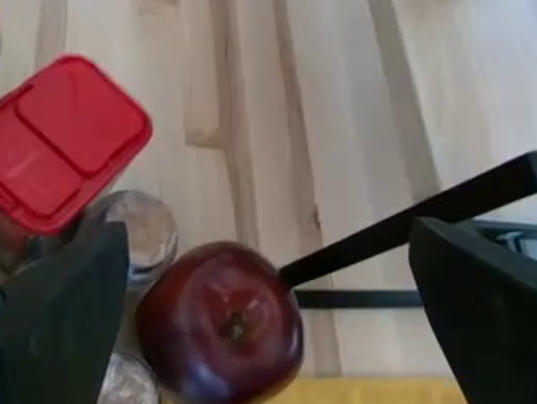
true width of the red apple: 0.061 m
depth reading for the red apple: 0.192 m
